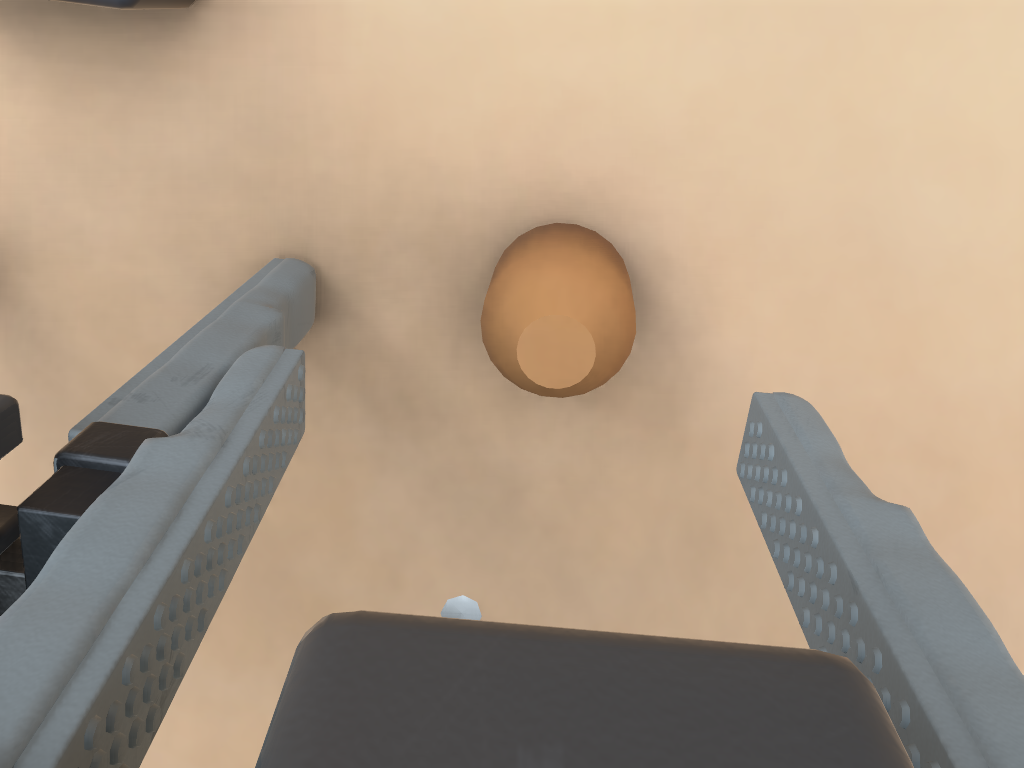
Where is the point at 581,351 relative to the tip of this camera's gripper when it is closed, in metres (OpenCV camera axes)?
(0.011, -0.012, 0.016)

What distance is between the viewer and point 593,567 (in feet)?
0.84

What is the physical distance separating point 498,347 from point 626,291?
1.18 inches

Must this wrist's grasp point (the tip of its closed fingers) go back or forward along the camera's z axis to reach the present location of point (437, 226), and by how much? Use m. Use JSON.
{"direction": "forward", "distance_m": 0.053}

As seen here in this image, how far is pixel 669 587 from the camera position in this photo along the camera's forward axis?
25.7cm

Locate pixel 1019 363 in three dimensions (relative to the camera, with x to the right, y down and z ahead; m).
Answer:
(0.124, -0.005, 0.225)

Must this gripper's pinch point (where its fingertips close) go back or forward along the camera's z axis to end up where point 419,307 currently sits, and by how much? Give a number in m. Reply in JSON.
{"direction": "forward", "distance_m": 0.062}

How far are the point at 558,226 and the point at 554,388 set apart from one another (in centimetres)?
4.6

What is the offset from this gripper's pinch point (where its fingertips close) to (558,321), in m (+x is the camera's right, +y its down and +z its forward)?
(0.007, -0.017, 0.014)

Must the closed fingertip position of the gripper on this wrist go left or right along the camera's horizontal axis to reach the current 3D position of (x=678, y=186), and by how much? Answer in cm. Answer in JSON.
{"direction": "right", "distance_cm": 3.6}

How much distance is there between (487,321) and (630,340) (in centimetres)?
3.1

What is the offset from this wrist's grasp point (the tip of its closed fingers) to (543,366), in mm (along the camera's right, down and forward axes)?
(4, -9, 18)

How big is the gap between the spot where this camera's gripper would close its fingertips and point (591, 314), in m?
0.03

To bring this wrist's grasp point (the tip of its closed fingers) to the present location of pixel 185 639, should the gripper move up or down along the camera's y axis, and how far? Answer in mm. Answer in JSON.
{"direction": "down", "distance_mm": 26}

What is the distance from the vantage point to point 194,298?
23.3cm

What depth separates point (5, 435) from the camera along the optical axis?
12.0 cm

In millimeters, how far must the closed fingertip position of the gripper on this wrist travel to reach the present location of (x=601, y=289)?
36

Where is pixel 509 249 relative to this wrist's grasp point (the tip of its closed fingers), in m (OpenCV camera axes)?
(-0.003, -0.037, 0.046)

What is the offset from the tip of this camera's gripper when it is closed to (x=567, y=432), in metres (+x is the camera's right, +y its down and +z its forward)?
(0.012, 0.008, 0.072)

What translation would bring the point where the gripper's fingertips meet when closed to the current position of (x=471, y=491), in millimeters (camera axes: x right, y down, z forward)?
(-14, 24, 81)
